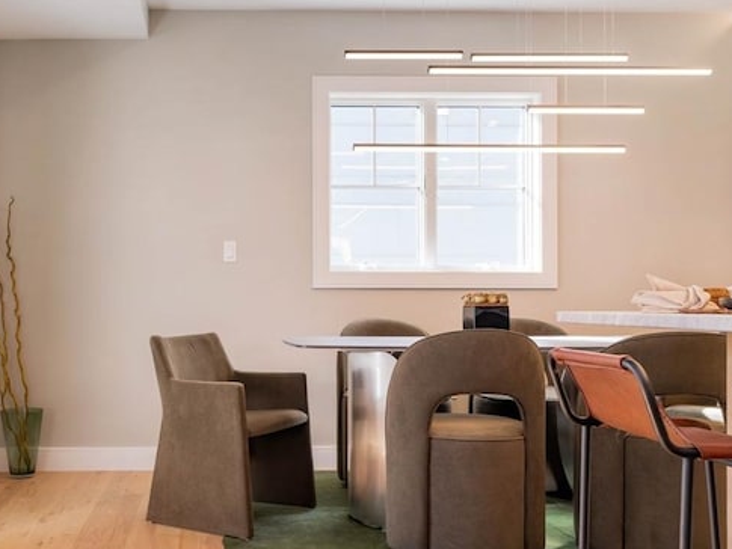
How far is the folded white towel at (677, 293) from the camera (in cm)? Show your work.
Edge pixels: (638, 290), (718, 309)
Actual size ≈ 17.9 cm
Size in pixels = √((718 - 638)² + (309 - 290)²) = 82 px
Focal length ≈ 830 px
Depth = focal length · actual size / size in pixels = 830 · 17.9 / 82 = 181.2 cm
